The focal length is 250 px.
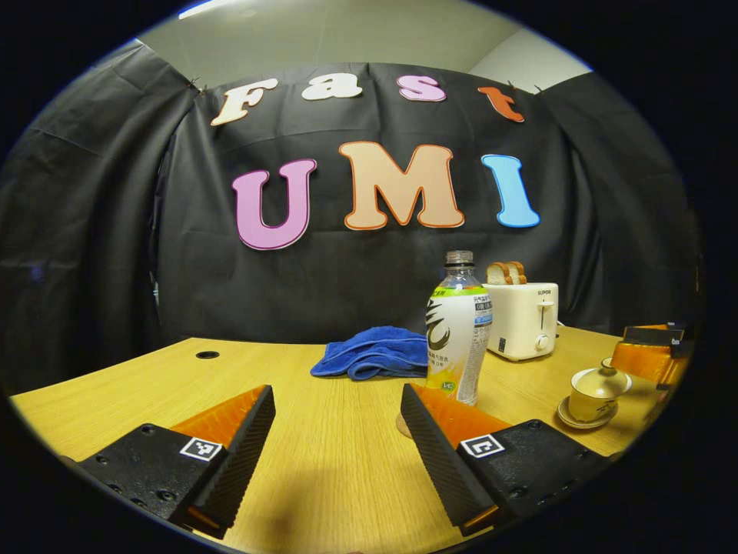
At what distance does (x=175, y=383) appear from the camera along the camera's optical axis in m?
0.286

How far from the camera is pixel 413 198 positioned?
68.7 centimetres

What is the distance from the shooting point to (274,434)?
21.1 cm

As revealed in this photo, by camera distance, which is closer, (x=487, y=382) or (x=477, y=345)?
(x=477, y=345)

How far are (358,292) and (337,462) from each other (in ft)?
1.835

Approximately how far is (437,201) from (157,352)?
0.911m

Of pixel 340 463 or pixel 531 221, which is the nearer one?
pixel 340 463

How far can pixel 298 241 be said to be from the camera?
0.694m

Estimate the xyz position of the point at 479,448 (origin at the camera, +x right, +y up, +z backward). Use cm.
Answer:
(4.3, -7.0, -6.3)

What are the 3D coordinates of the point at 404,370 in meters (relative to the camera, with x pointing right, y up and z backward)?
(0.064, -0.179, -0.389)

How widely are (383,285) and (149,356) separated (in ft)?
2.186

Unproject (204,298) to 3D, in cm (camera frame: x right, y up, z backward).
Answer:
(-49.3, -7.1, -61.9)

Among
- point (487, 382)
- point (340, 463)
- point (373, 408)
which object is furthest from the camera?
point (487, 382)

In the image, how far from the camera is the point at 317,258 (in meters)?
0.698

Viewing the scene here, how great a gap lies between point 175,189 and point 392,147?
732 millimetres

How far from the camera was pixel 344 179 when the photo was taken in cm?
67.5

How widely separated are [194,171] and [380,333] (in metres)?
0.852

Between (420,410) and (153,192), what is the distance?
94.1 cm

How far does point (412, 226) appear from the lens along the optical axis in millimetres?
700

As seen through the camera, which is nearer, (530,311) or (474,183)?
(530,311)

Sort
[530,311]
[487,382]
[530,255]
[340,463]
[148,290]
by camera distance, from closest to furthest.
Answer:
[340,463] < [487,382] < [530,311] < [148,290] < [530,255]

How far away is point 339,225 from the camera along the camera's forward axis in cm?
68.8

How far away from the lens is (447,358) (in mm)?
200
